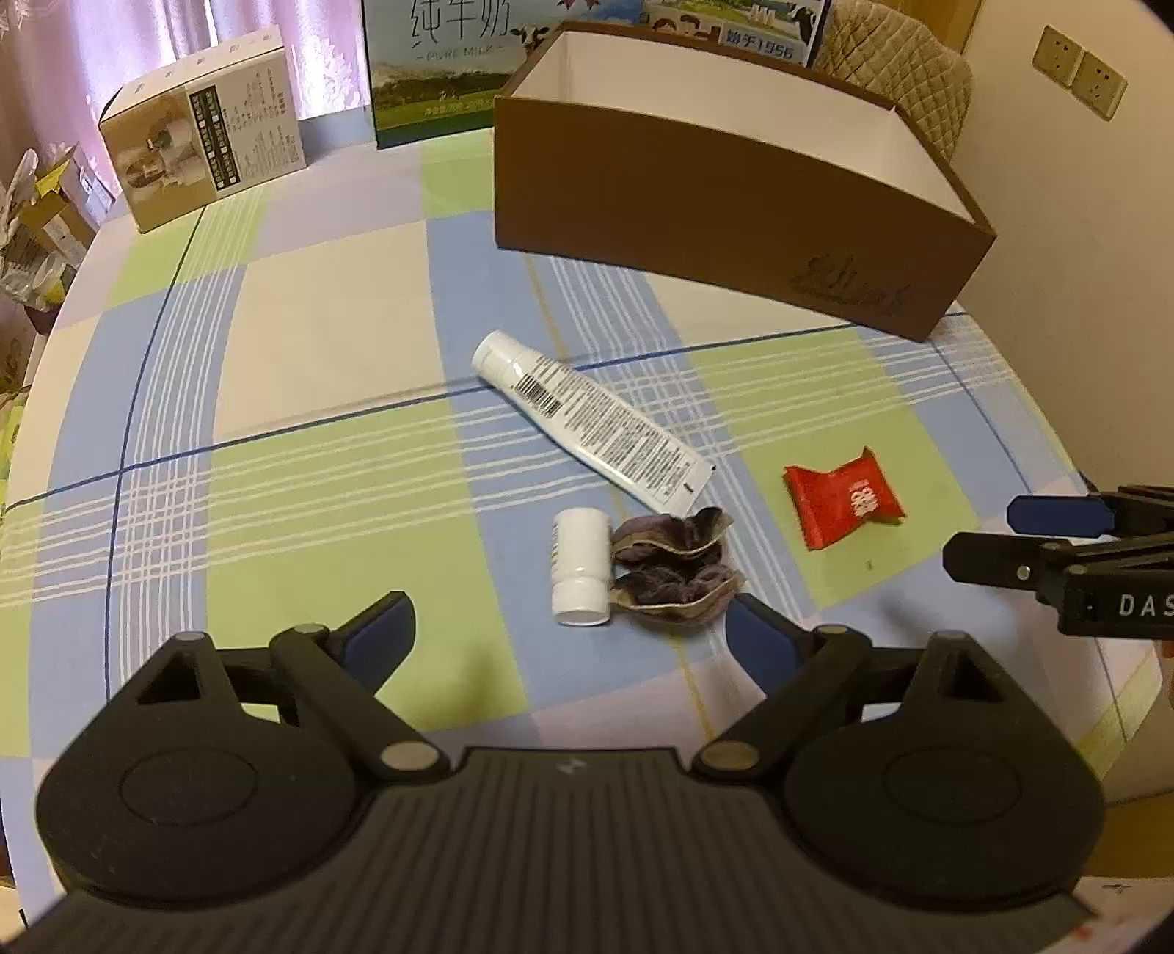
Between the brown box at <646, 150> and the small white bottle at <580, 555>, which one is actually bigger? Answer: The brown box
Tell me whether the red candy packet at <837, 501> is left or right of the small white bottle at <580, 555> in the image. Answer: Right
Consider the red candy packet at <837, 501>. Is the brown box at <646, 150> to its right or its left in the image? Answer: Left
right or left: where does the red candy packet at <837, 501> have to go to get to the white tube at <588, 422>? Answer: Left
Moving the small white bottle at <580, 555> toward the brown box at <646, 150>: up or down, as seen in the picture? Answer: Up
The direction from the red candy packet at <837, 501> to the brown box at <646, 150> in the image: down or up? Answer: Up
